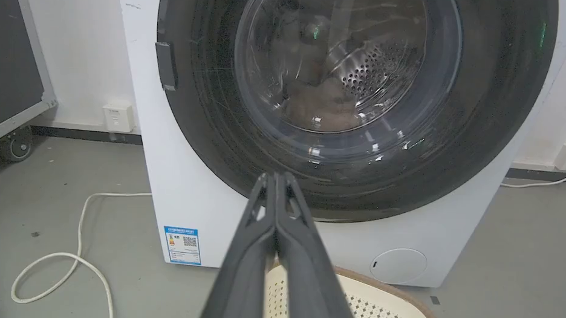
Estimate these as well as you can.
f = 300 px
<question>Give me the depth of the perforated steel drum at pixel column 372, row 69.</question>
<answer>452mm</answer>
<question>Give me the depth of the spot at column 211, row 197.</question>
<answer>546mm</answer>
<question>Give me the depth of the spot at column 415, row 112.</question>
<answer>465mm</answer>
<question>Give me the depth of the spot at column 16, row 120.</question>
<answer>916mm</answer>
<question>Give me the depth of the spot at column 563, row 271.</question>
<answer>743mm</answer>
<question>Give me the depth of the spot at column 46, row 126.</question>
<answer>1129mm</answer>
